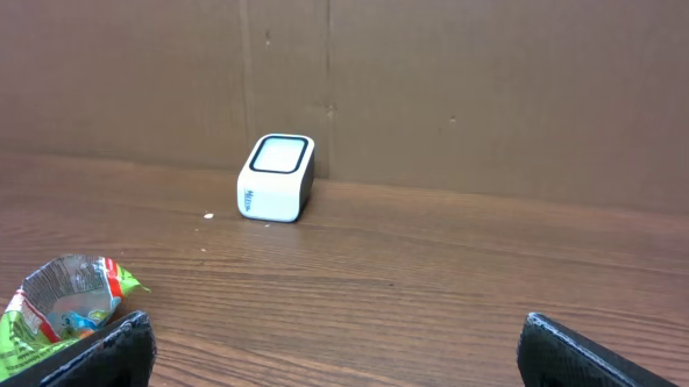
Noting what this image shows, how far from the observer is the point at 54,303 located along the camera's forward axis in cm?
29.4

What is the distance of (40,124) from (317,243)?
0.682m

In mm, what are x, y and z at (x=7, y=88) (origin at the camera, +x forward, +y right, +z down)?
(733, -676, -210)

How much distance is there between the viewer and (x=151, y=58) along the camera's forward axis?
0.643 meters

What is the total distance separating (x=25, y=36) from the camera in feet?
2.227

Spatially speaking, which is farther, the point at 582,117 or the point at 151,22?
the point at 151,22

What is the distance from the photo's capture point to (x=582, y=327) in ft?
1.153

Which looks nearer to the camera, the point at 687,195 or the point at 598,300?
the point at 598,300

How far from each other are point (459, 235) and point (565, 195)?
0.718 feet

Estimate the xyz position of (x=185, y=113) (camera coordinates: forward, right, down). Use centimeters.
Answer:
(67.1, -28.6, -14.5)

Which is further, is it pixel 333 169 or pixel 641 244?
pixel 333 169

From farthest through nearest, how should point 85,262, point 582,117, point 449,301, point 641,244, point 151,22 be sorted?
1. point 151,22
2. point 582,117
3. point 641,244
4. point 449,301
5. point 85,262

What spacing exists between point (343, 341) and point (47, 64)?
2.511ft

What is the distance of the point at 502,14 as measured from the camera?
51.1 centimetres

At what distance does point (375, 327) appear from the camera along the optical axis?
1.137ft

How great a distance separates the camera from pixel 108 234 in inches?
19.02

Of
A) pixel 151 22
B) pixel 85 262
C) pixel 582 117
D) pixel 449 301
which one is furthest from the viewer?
pixel 151 22

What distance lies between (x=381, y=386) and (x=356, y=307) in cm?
8.9

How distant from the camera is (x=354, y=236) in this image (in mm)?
491

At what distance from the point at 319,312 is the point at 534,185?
413 millimetres

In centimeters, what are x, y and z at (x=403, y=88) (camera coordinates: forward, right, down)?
(57.6, 8.9, -15.9)

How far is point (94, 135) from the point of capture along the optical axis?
2.402 ft

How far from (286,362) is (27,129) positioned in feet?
2.662
